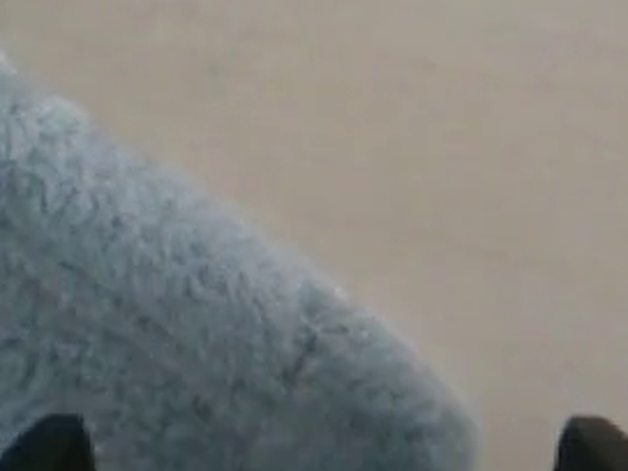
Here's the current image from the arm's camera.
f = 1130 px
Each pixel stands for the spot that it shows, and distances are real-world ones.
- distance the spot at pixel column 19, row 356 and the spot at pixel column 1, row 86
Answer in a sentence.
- It's about 3.2 centimetres.
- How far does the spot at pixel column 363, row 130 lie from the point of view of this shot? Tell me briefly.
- Somewhere near 12.9 centimetres.
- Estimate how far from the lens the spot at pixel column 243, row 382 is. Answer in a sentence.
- The depth is 13.5 centimetres.
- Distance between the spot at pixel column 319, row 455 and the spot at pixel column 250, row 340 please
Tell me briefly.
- 1.6 centimetres or so.
